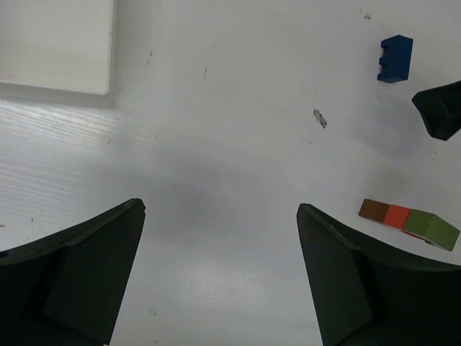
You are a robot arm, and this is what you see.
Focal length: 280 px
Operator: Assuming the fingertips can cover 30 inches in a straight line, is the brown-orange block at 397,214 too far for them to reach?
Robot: nope
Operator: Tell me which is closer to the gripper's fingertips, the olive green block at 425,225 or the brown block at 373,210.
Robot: the olive green block
